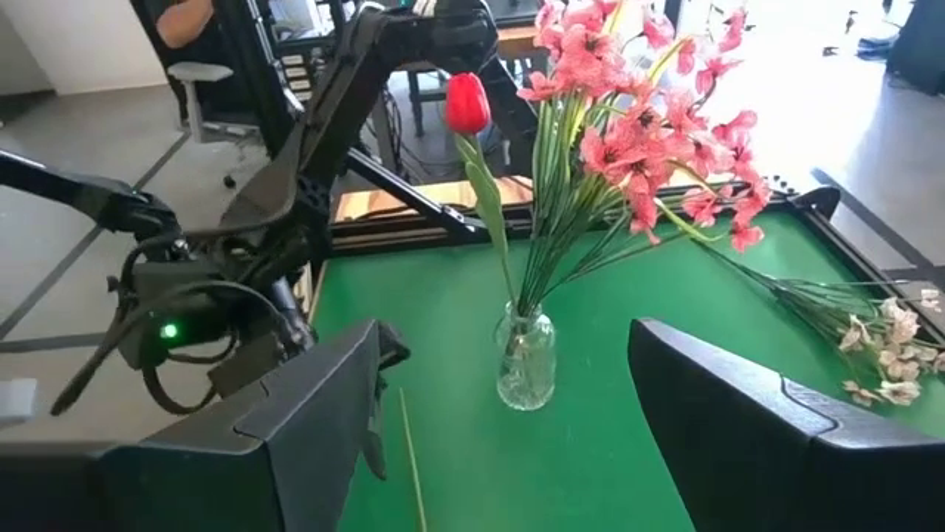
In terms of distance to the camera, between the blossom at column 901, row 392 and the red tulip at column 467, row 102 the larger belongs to the blossom.
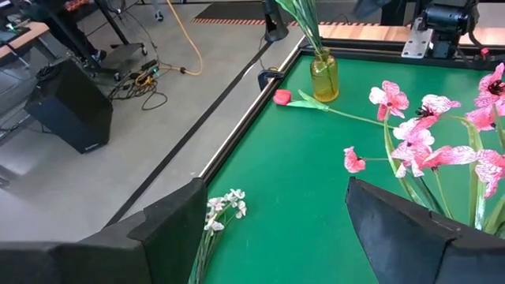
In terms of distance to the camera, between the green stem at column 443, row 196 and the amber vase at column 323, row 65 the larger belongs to the amber vase.
